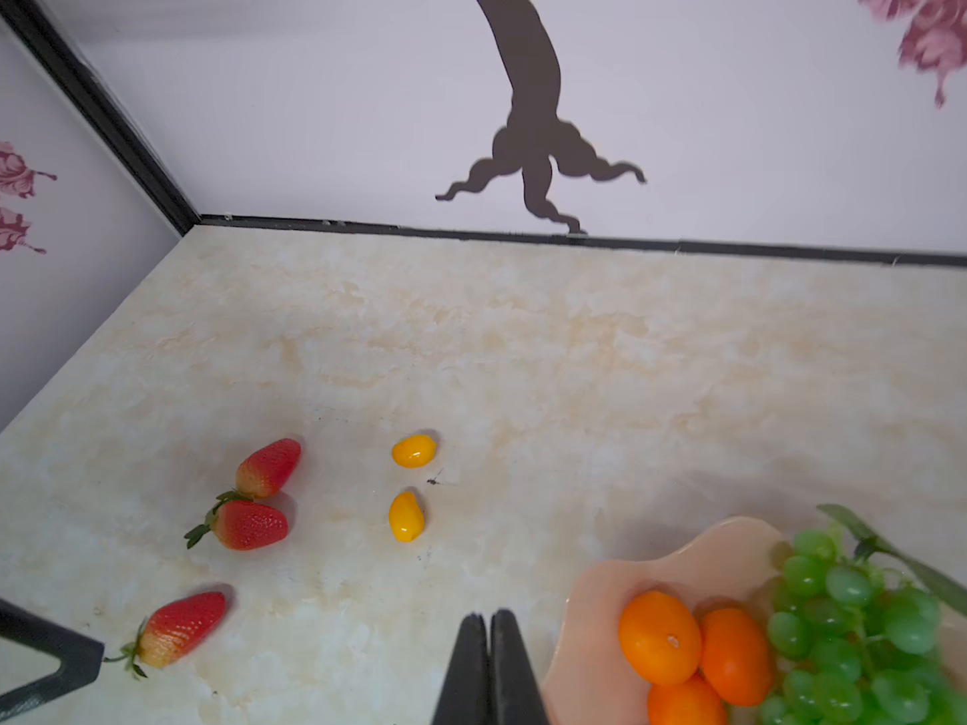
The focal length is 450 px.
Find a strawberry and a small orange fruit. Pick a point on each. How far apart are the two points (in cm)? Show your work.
Strawberry: at (175, 629), depth ~ 33.1 cm
Small orange fruit: at (660, 638), depth ~ 24.3 cm
Difference in the image plane ~ 32.7 cm
Depth difference = 33.1 - 24.3 = 8.8 cm
Total distance = sqrt(difference in the image plane**2 + depth difference**2) = sqrt(32.7**2 + 8.8**2) = 33.9 cm
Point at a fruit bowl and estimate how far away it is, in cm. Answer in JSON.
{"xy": [717, 571], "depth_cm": 26.7}
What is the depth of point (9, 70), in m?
0.54
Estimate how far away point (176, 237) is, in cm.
75.6
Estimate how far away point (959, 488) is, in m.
0.32
